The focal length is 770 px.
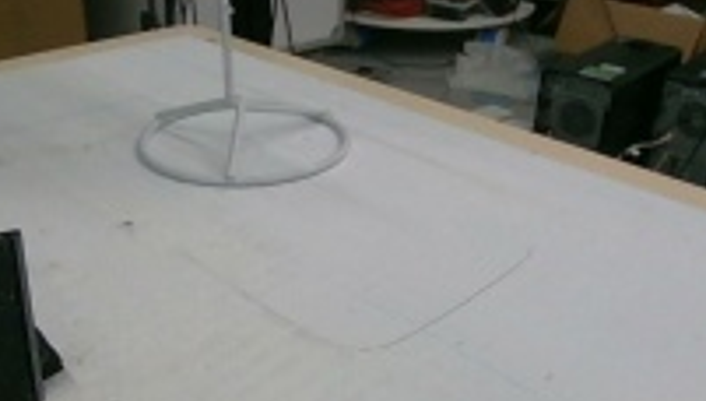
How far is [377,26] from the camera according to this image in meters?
2.924

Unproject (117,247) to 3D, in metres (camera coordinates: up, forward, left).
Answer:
(-0.024, 0.378, 0.118)

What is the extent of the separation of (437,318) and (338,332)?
0.045 metres

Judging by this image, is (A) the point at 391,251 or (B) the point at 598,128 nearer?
(A) the point at 391,251

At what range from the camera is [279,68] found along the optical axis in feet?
2.142

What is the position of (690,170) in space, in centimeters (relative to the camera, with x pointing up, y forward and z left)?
(6.4, 170.7, -73.5)

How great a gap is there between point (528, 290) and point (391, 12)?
2734 mm

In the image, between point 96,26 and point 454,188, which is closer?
point 454,188

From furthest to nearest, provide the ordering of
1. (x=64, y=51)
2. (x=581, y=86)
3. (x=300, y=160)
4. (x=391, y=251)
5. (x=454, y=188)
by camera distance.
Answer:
(x=581, y=86)
(x=64, y=51)
(x=300, y=160)
(x=454, y=188)
(x=391, y=251)

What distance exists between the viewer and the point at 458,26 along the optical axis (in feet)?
9.606

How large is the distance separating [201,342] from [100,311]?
53 mm

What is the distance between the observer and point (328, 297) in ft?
1.130

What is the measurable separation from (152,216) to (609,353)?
0.239 metres

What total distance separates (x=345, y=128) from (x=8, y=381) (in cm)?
44.9

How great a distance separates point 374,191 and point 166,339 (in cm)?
17.1

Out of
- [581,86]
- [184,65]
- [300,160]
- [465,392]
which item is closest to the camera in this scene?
[465,392]

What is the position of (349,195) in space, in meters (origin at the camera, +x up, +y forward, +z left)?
(0.003, 0.438, 0.003)

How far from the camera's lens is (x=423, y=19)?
2.920m

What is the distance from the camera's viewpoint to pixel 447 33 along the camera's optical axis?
3.025 metres

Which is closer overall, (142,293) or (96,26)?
(142,293)

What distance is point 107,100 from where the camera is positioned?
570 mm

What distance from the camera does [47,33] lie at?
1.971m

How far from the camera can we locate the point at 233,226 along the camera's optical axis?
1.319ft
